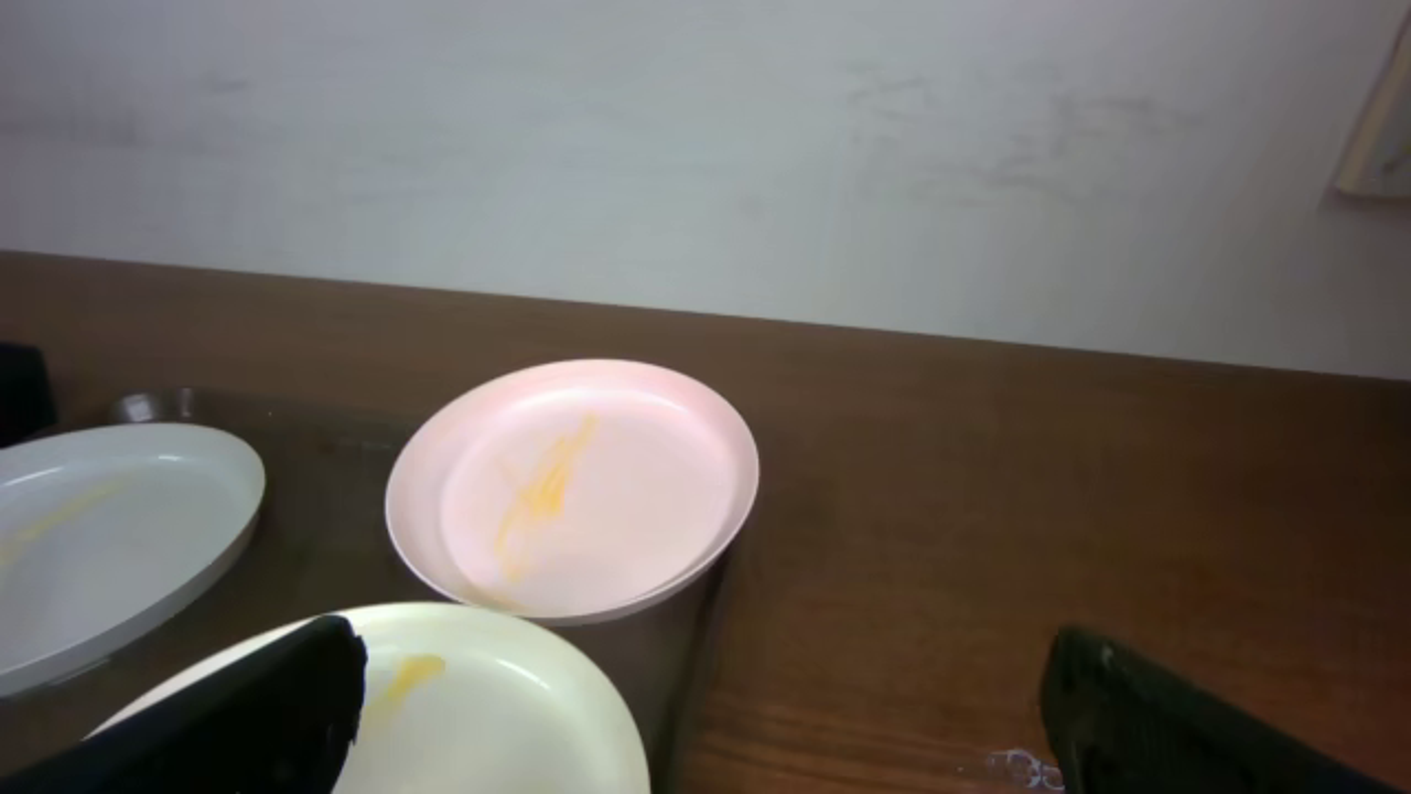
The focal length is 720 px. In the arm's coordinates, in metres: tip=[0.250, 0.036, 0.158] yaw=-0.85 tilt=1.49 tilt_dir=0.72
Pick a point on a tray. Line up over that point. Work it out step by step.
Tray: pixel (320, 565)
Going straight down, the gripper lands: below the picture
Offset right in the picture ≈ -0.180 m
Offset up in the picture ≈ 0.193 m
Picture right, in the arm's axes = (cos(yaw), sin(yaw)) = (cos(-0.85), sin(-0.85)) = (0.660, -0.751)
Picture up, in the arm's axes = (-sin(yaw), cos(yaw)) = (0.751, 0.660)
Move = offset right × picture right + offset up × picture up = -0.180 × (0.660, -0.751) + 0.193 × (0.751, 0.660) = (0.026, 0.263) m
New position = tip + move = (0.250, 0.036) + (0.026, 0.263) = (0.276, 0.299) m
Length of the move = √(0.026² + 0.263²) = 0.264 m
Lined up before moving (within 0.02 m)? 0.264 ≥ 0.02, so no
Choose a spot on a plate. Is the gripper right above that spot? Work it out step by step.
Plate: pixel (128, 499)
Going straight down, the gripper lands: below the picture
Offset right in the picture ≈ -0.305 m
Offset up in the picture ≈ 0.238 m
Picture right, in the arm's axes = (cos(yaw), sin(yaw)) = (cos(-0.85), sin(-0.85)) = (0.660, -0.751)
Picture up, in the arm's axes = (-sin(yaw), cos(yaw)) = (0.751, 0.660)
Move = offset right × picture right + offset up × picture up = -0.305 × (0.660, -0.751) + 0.238 × (0.751, 0.660) = (-0.023, 0.386) m
New position = tip + move = (0.250, 0.036) + (-0.023, 0.386) = (0.227, 0.422) m
Length of the move = √((-0.023)² + 0.386²) = 0.387 m
Lined up (within 0.02 m)? 0.387 ≥ 0.02, so no
